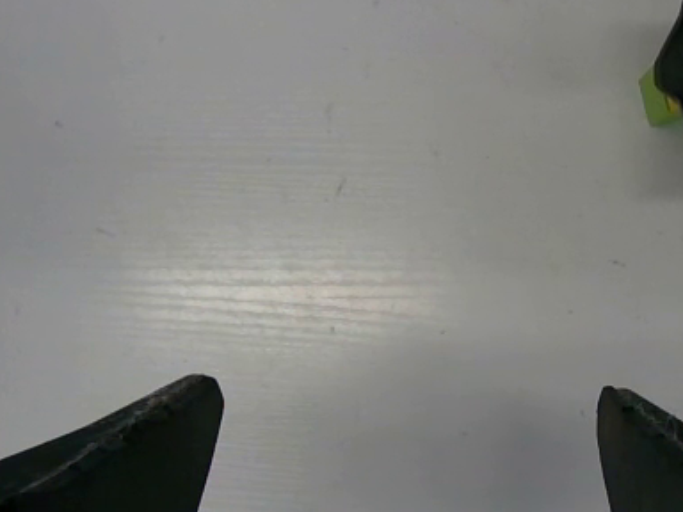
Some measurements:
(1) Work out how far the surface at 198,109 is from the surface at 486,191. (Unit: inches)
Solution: about 5.8 inches
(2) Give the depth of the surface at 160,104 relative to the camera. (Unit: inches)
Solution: about 14.4 inches
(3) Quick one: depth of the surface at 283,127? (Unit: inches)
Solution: about 14.2 inches
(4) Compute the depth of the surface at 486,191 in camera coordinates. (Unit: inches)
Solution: about 13.7 inches
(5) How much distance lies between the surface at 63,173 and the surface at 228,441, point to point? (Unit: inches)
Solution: about 6.1 inches
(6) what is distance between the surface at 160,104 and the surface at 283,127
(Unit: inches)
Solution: about 2.4 inches
